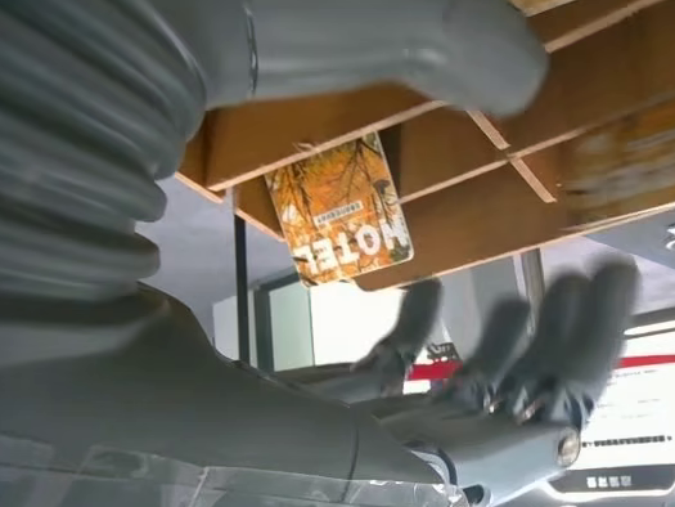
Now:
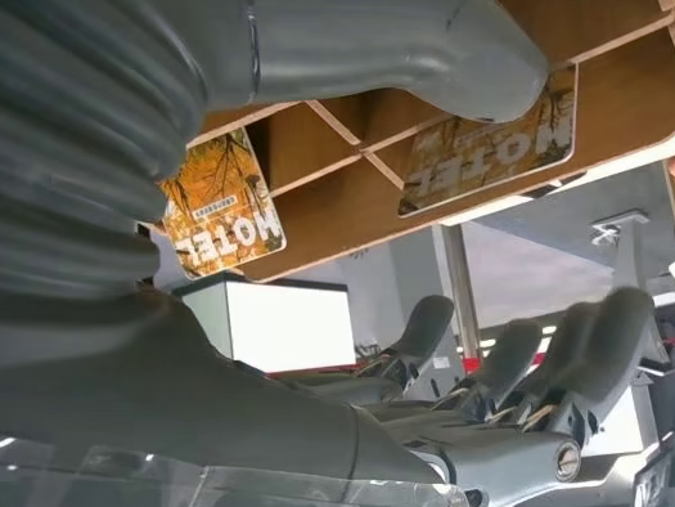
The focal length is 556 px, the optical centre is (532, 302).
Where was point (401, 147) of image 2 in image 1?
[552, 152]
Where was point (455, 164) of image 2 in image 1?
[634, 172]
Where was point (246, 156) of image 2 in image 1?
[376, 160]
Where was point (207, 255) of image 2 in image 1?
[326, 263]
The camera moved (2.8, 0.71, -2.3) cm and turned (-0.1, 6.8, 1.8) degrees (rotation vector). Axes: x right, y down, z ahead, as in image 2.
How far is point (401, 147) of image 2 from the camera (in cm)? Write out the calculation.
In image 1: (552, 152)
Lens distortion: small
With the camera's turn undone = (552, 152) rotated by (0.1, -6.8, -1.8) degrees = (481, 151)
Parallax in x = 481 - 401 = 80 px
Pixels from centre = 481 - 532 = -51 px
Depth = (focal length · move right - pixels from centre · move ahead) / parallax = (556 · 2.8 - (-51) · (-2.3)) / 80 = (1556.8 - 117.3) / 80 = 1439.5 / 80 = 18.0 cm
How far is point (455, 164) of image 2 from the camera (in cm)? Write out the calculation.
In image 1: (634, 172)
Lens distortion: small
With the camera's turn undone = (634, 172) rotated by (0.1, -6.8, -1.8) degrees = (563, 171)
Parallax in x = 563 - 455 = 108 px
Pixels from centre = 563 - 532 = 31 px
Depth = (focal length · move right - pixels from centre · move ahead) / parallax = (556 · 2.8 - 31 · (-2.3)) / 108 = (1556.8 - (-71.3)) / 108 = 1628.1 / 108 = 15.1 cm
